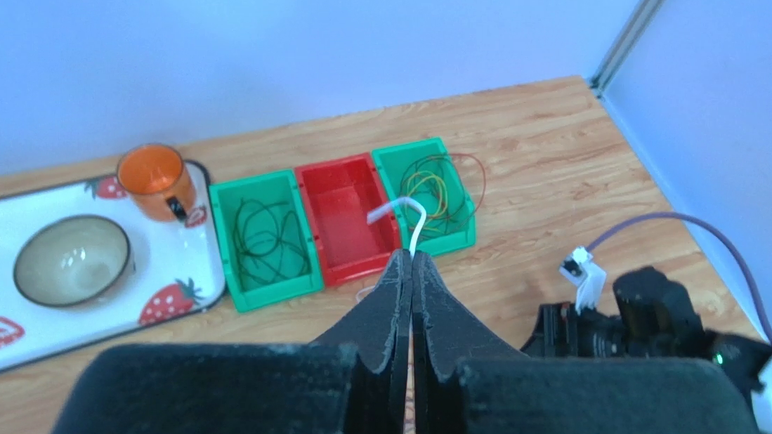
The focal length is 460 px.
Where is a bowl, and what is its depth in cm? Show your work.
Location: (73, 259)
Endpoints: (54, 222), (88, 300)
Span in pixels = √((88 − 54)² + (300 − 222)²) = 85 px
Physical span ≈ 11.4 cm
Depth = focal length × physical span / span in pixels = 460 × 11.4 / 85 = 61.7 cm
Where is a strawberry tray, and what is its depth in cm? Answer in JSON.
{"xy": [17, 333], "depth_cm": 58.5}
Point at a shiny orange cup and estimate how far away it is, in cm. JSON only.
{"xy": [154, 178], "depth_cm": 66.7}
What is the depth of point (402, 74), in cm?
81.9
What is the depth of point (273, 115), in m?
0.795
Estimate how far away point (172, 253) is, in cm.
67.2
